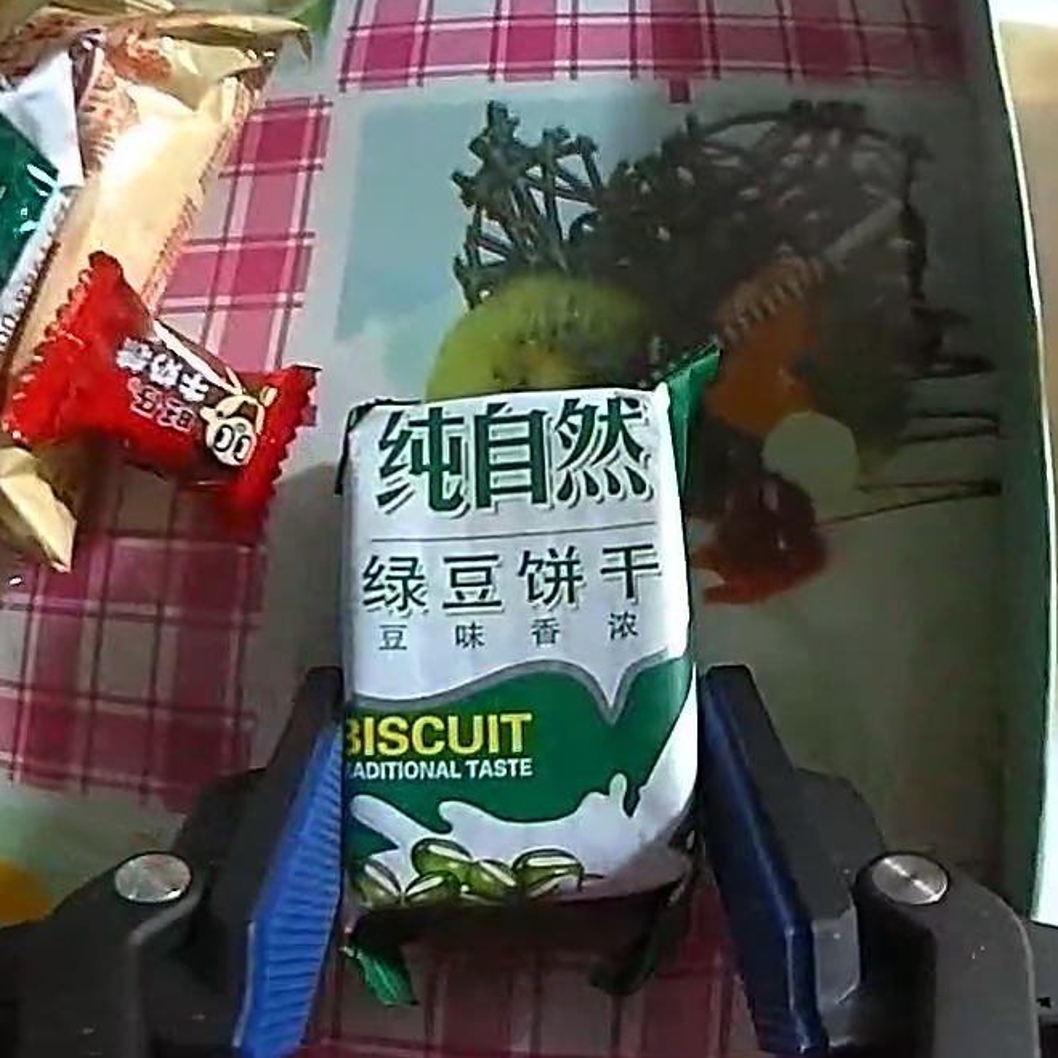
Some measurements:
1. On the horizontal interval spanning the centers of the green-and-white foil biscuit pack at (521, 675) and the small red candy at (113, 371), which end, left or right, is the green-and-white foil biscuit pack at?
right
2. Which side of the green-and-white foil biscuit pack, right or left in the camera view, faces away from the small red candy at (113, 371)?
right
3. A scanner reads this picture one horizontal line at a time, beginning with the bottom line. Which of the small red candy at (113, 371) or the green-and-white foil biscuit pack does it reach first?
the green-and-white foil biscuit pack
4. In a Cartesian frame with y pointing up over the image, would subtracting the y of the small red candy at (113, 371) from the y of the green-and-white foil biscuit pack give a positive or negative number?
negative
